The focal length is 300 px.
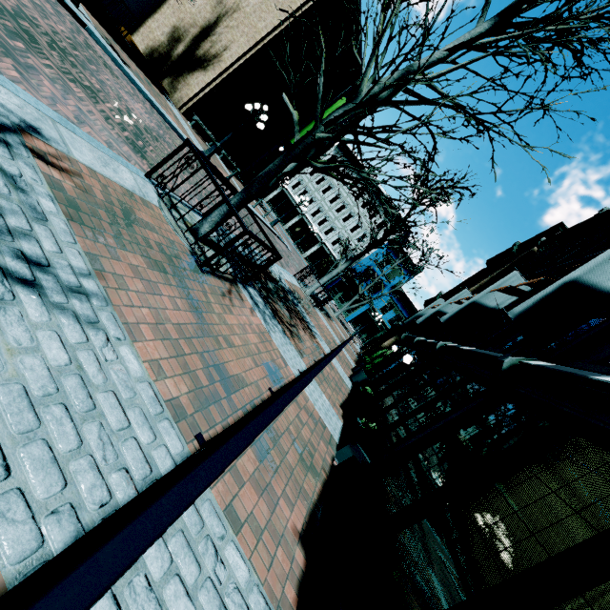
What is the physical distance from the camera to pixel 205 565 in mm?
1967

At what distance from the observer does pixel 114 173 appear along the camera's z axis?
14.4 feet

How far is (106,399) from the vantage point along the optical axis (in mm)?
2062

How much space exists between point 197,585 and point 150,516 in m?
1.66

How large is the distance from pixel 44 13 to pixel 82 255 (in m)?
7.81

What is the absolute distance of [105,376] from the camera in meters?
2.17

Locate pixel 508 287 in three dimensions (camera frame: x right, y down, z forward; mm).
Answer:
(5942, -515, 8906)

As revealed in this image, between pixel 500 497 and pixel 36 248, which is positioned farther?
pixel 500 497

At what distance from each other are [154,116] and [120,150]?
6.21 metres

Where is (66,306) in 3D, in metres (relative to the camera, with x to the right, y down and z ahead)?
(-1.75, 0.01, 2.24)

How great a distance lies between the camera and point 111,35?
12062 millimetres

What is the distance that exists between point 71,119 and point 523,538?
24.6 ft

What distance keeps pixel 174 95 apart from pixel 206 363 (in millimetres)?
19082

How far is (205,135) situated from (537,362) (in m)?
20.9

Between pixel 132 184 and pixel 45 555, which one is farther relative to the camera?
pixel 132 184

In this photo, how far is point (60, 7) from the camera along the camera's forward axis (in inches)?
319

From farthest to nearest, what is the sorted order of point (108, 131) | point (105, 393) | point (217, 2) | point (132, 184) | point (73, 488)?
point (217, 2) → point (108, 131) → point (132, 184) → point (105, 393) → point (73, 488)

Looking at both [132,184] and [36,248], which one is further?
[132,184]

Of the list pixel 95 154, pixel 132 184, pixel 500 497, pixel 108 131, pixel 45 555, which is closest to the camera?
pixel 45 555

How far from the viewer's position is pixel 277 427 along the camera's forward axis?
4.11 metres

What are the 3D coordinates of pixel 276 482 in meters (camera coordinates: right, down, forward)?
(-0.30, 1.92, 3.29)

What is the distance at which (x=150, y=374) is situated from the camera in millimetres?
2602

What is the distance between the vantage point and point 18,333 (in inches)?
71.6
